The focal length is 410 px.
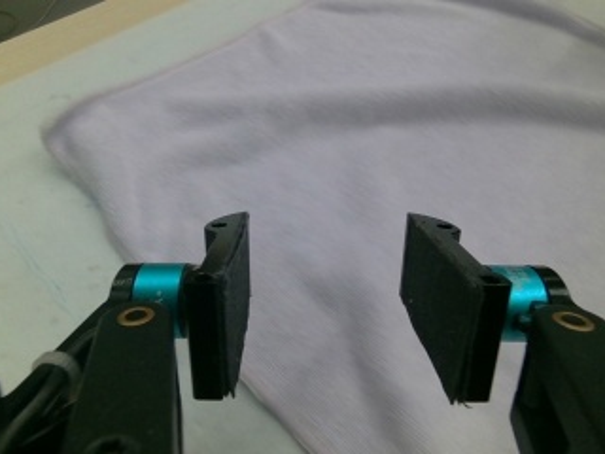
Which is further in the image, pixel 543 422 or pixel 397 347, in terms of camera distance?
pixel 397 347

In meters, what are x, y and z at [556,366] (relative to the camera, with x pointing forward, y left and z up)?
(0.063, -0.038, -0.021)

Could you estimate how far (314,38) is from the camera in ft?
0.923

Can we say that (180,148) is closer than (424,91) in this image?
Yes

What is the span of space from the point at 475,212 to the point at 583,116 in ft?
0.358

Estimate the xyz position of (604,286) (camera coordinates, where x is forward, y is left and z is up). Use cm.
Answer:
(18.7, -13.5, -2.7)

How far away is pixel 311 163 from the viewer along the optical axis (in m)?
0.219

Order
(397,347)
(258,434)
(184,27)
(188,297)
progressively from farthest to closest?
(184,27)
(397,347)
(258,434)
(188,297)

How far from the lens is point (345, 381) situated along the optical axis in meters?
0.161

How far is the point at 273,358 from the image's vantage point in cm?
16.3

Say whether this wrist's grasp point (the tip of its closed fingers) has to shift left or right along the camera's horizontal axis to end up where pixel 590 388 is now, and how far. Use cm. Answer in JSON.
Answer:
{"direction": "right", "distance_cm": 3.4}

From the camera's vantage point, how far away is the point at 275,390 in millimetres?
157

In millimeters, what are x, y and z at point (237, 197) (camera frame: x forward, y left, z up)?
(204, 33, 15)

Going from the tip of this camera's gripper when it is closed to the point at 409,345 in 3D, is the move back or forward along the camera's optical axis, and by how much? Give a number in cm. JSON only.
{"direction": "forward", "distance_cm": 5.7}

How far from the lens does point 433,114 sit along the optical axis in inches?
9.45

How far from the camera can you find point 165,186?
20.5 cm

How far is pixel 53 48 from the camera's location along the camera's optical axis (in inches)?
10.27

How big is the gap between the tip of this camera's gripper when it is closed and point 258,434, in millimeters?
79

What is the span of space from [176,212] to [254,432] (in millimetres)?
104

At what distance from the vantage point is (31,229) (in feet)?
0.612

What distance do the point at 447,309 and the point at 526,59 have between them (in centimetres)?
25.9

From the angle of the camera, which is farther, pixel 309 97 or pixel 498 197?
pixel 309 97

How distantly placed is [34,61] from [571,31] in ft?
1.213

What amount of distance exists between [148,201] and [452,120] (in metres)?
0.174

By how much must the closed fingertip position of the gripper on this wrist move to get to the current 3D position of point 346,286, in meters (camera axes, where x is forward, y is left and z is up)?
(0.069, -0.014, -0.019)

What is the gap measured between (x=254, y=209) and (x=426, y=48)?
6.66 inches

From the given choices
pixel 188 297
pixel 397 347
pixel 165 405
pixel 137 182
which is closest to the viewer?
pixel 165 405
